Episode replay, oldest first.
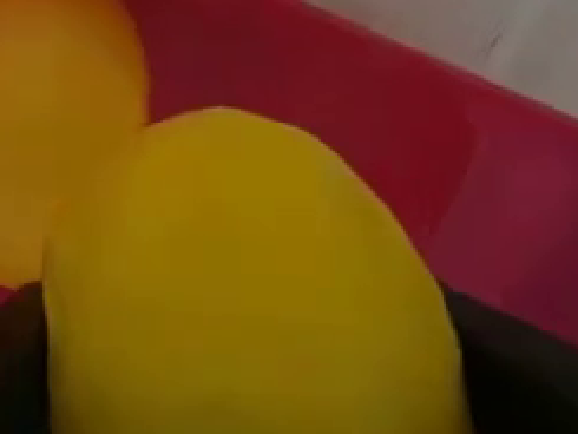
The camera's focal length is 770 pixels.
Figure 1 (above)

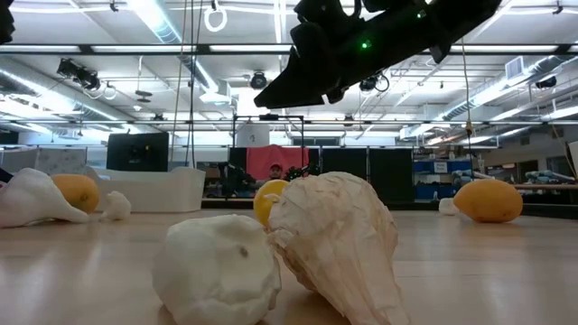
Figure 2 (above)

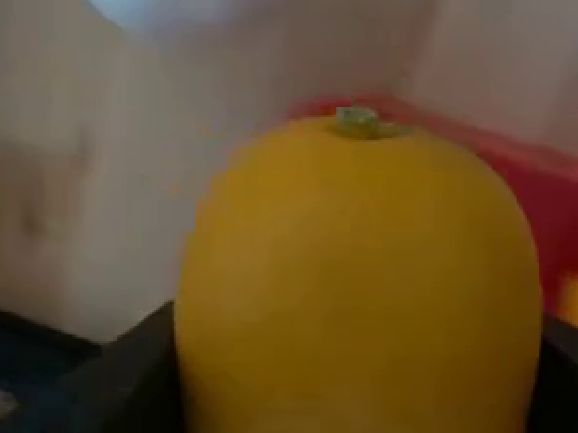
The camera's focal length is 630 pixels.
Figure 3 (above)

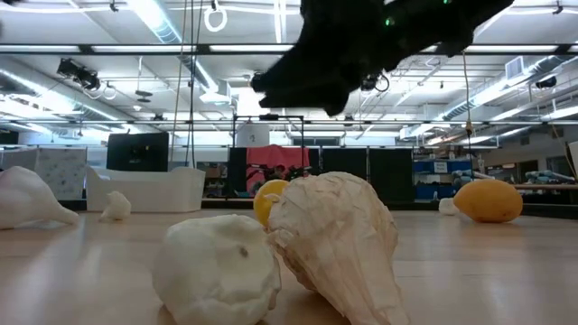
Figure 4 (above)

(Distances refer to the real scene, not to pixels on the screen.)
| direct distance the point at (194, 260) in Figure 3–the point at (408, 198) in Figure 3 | 2.9 cm |
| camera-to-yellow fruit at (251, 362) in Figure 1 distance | 7.6 cm |
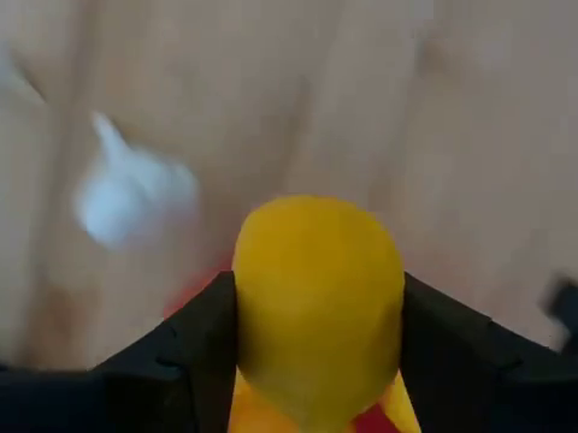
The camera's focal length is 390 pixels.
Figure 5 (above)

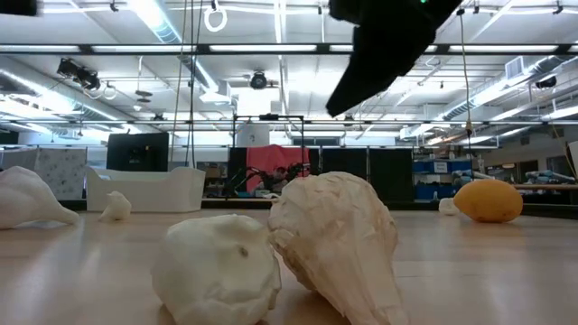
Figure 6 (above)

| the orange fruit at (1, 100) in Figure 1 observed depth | 12.9 cm |
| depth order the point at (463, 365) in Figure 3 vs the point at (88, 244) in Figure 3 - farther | The point at (88, 244) in Figure 3 |
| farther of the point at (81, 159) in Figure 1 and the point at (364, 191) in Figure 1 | The point at (81, 159) in Figure 1 |
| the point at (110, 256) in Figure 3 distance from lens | 23.5 cm |
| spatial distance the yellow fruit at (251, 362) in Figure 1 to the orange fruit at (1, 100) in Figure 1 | 7.8 cm |
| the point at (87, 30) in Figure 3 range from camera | 20.5 cm |
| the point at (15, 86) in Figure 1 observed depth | 12.9 cm |
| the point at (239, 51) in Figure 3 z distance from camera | 20.3 cm |
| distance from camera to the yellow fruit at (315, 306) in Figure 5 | 8.1 cm |
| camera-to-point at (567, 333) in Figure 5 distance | 25.1 cm |
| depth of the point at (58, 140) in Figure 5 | 22.5 cm |
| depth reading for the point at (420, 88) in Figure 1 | 22.1 cm |
